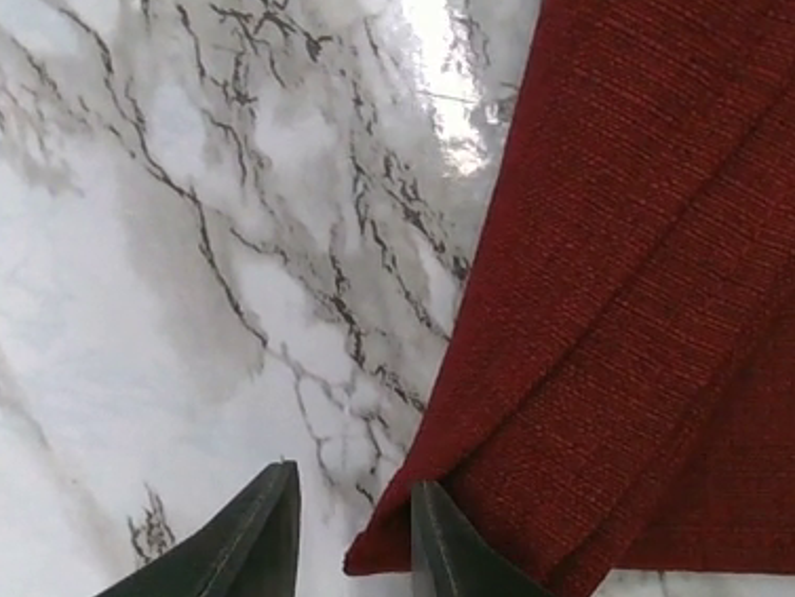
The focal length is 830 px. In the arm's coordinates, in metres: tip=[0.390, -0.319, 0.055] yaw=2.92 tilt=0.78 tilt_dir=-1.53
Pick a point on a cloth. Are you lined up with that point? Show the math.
Cloth: at (749, 344)
Where the gripper would land if lowered vertically: (391, 464)
Offset right in the picture ≈ 0.071 m
Offset up in the picture ≈ 0.027 m
Picture right, in the arm's axes = (cos(yaw), sin(yaw)) = (cos(2.92), sin(2.92)) = (-0.976, 0.220)
Picture up, in the arm's axes = (-sin(yaw), cos(yaw)) = (-0.220, -0.976)
Move = offset right · picture right + offset up · picture up = 0.071 · (-0.976, 0.220) + 0.027 · (-0.220, -0.976) = (-0.075, -0.011) m
New position = tip + move = (0.390, -0.319) + (-0.075, -0.011) = (0.315, -0.330) m
Distance to move = √((-0.075)² + (-0.011)²) = 0.076 m
Lined up (within 0.02 m)? 0.076 ≥ 0.02, so no
